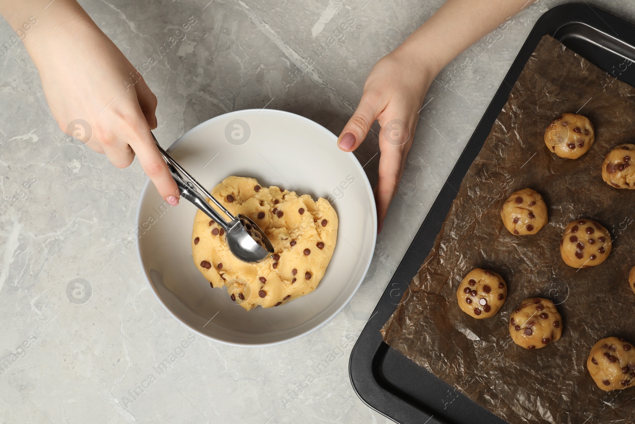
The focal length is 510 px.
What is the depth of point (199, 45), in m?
0.542
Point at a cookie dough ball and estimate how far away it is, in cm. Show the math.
Position in the image: (535, 324)
Edge pixels: (512, 339), (557, 309)
Span in the image = sqrt((557 - 512)^2 + (339 - 309)^2) = 54 px
True span: about 4.9 cm
Distance from the camera = focal length * true span / span in the image = 510 * 4.9 / 54 = 46.3 cm
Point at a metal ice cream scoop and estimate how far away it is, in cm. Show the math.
Position in the image: (235, 225)
Edge pixels: (151, 133), (266, 257)
Span in the image = sqrt((266 - 151)^2 + (257 - 133)^2) = 169 px
True span: about 14.9 cm
Distance from the camera = focal length * true span / span in the image = 510 * 14.9 / 169 = 45.0 cm
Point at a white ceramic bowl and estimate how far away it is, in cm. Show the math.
Position in the image: (270, 165)
Edge pixels: (180, 321), (329, 132)
Span in the image = sqrt((329 - 180)^2 + (321 - 132)^2) = 241 px
True span: about 22.5 cm
Distance from the camera = focal length * true span / span in the image = 510 * 22.5 / 241 = 47.6 cm
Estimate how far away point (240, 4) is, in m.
0.544
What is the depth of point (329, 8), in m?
0.545
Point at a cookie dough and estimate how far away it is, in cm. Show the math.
Position in the image: (285, 235)
Edge pixels: (192, 248), (336, 237)
Span in the image = sqrt((336 - 192)^2 + (248 - 237)^2) = 144 px
True span: about 13.4 cm
Distance from the camera = focal length * true span / span in the image = 510 * 13.4 / 144 = 47.5 cm
